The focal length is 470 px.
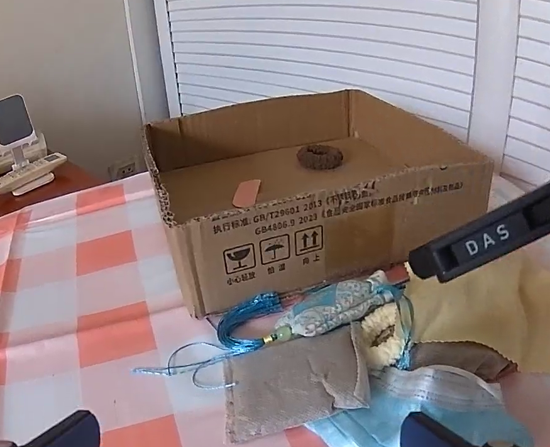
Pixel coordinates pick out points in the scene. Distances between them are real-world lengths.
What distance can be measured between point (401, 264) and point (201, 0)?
29.54 inches

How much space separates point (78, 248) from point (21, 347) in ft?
0.439

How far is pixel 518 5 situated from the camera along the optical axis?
438mm

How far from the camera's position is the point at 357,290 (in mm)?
287

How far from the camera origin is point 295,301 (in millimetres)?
327

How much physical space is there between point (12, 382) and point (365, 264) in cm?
26.5

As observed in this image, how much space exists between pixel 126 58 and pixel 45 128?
0.246 m

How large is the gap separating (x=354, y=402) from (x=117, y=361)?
6.16 inches

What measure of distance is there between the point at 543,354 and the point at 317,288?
16.7 cm

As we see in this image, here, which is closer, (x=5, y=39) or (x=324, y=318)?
(x=324, y=318)

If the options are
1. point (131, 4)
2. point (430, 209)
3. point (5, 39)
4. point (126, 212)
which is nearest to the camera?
point (430, 209)

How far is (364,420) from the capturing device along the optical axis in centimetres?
21.9

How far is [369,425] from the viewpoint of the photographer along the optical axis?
0.213 m

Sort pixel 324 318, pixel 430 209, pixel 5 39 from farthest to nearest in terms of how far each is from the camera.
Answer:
pixel 5 39, pixel 430 209, pixel 324 318

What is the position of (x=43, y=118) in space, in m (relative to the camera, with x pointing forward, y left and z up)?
(0.920, 0.496, 0.247)

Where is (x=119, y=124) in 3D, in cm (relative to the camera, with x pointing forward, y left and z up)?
(106.7, 36.4, 24.6)

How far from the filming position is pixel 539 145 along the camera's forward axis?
0.489 metres

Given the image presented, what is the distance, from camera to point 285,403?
0.234 m

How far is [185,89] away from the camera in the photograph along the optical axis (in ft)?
3.421

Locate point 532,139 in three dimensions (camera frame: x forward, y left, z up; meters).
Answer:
(0.493, -0.304, 0.110)

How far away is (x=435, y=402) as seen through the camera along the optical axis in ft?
0.602

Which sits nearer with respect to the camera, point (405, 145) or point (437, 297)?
point (437, 297)

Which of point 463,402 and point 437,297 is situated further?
point 437,297
